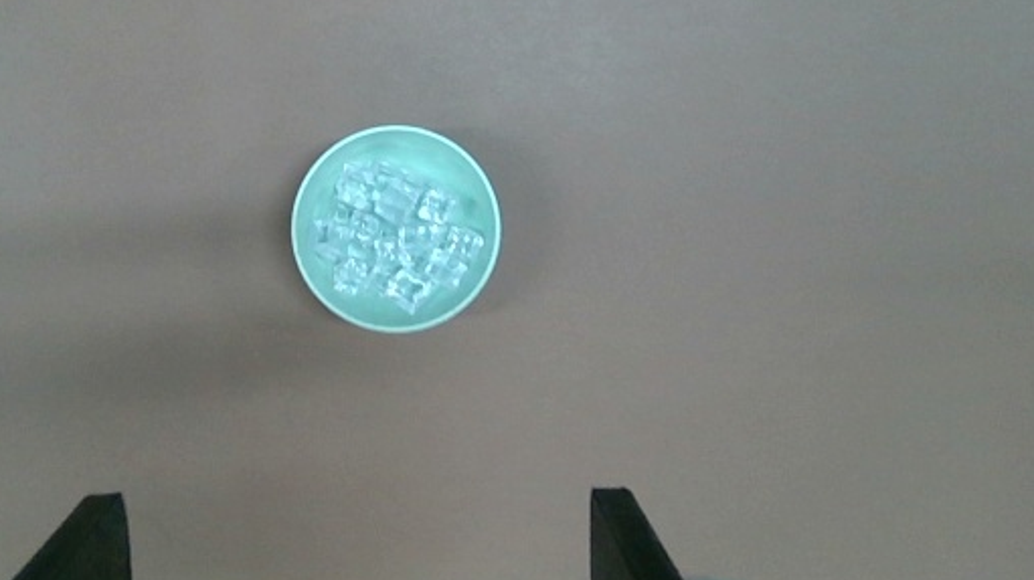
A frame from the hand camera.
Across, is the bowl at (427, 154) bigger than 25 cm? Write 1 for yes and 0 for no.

0

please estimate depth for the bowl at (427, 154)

51.1 cm

